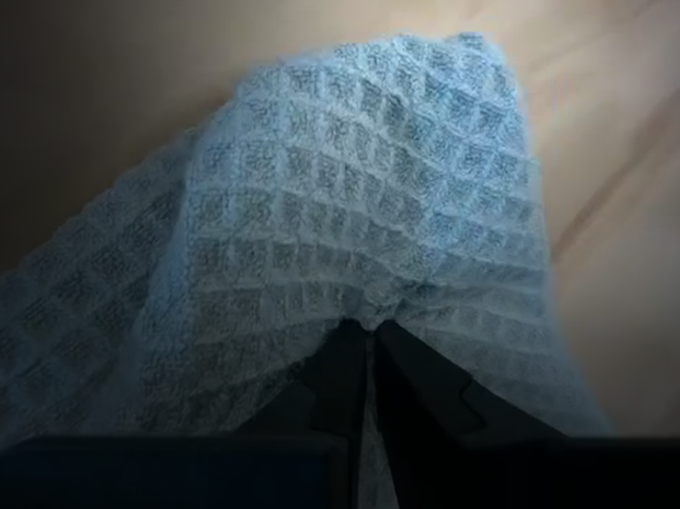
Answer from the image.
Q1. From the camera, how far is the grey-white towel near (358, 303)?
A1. 10.3 centimetres

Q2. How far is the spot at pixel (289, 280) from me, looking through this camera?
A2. 9.1 centimetres

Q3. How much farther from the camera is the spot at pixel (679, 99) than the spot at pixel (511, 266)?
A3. 6.2 centimetres

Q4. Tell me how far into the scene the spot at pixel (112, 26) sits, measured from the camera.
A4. 8.5 centimetres

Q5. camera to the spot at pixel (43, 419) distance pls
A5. 7.7 centimetres

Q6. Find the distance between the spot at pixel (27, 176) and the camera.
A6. 8.0 centimetres

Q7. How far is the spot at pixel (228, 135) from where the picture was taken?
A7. 8.4 centimetres

